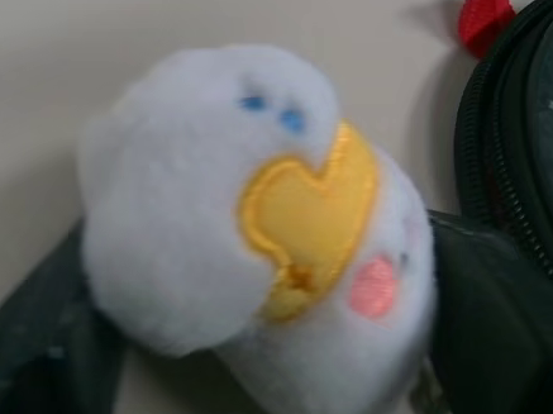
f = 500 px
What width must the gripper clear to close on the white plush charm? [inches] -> 2.5 in
